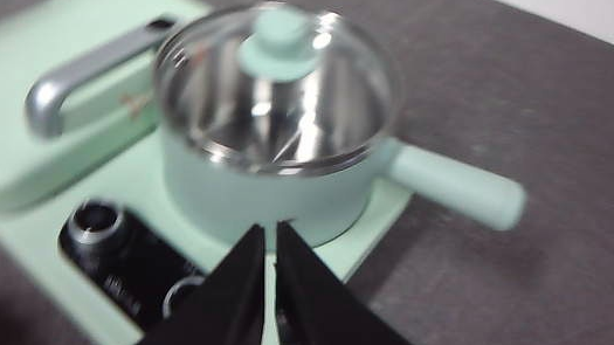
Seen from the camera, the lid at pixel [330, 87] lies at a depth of 0.370 metres.
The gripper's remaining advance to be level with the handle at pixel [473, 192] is 0.173 metres.
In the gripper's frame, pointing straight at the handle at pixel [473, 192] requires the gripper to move down.
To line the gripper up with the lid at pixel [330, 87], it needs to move 0.044 metres right.
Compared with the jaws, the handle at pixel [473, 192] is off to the right.
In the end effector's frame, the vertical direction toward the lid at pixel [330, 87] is down.
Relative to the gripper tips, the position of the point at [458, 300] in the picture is lower.
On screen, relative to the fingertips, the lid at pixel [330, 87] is higher.
